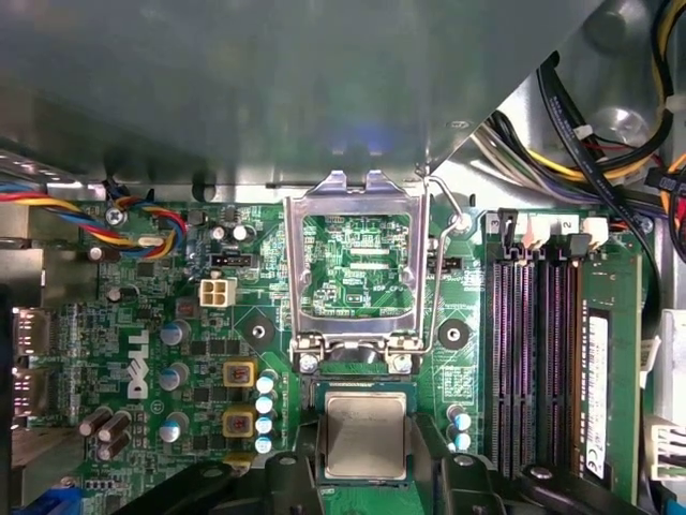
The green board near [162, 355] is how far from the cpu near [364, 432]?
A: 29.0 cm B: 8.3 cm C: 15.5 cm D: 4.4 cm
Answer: B
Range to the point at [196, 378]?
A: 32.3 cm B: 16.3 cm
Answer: B
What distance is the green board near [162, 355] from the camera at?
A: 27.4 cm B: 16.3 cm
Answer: B
